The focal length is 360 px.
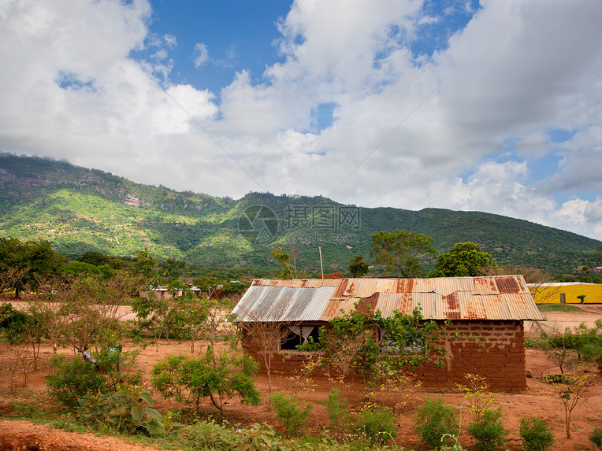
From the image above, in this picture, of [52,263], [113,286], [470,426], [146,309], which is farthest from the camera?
[52,263]

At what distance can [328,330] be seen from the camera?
11814 mm

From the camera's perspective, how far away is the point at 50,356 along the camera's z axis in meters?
15.7

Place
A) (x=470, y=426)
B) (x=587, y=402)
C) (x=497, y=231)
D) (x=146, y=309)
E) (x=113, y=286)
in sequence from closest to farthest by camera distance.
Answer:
(x=470, y=426), (x=587, y=402), (x=113, y=286), (x=146, y=309), (x=497, y=231)

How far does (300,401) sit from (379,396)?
2257mm

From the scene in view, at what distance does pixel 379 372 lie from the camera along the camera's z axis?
29.2ft

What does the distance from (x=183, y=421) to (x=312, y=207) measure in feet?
234

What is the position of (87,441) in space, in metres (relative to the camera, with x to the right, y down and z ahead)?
(-3.07, 3.12, 5.19)

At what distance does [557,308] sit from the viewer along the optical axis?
33067 mm

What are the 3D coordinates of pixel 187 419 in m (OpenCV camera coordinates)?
(-2.63, 4.49, 8.35)

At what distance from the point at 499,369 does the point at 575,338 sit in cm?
648

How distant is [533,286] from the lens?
25961mm

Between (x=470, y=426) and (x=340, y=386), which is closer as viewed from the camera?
(x=470, y=426)

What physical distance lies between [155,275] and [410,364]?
35.4 meters

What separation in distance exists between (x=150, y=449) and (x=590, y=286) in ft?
143

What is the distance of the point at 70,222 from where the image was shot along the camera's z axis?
77.0m

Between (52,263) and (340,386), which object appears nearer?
(340,386)

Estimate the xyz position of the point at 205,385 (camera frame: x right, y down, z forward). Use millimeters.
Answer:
(-2165, 3623, 8175)

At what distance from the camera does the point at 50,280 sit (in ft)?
61.9

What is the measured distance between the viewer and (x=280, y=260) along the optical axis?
28053 millimetres

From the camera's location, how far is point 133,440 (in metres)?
5.69

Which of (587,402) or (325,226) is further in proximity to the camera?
(325,226)

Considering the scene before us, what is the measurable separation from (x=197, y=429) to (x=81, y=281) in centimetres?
1072
